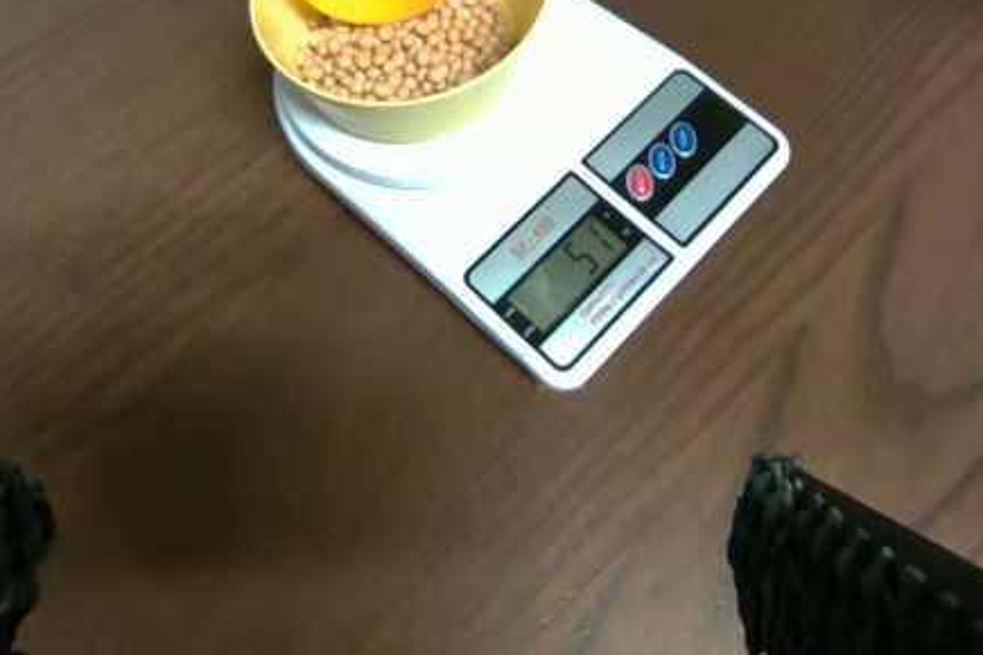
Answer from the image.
- Suppose you drive the end effector forward by 50 cm. Would you still come up short of the display at column 588, row 251?
- no
- Which way should I jog the tool to line it up with the white scale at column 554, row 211, left or right?
- right
- Ignoring left-right and up-down, how far ahead of the fingers along the approach axis is the white scale?
- 20.9 cm
- sideways offset the display at column 588, row 251 vs gripper
- 7.8 cm to the right
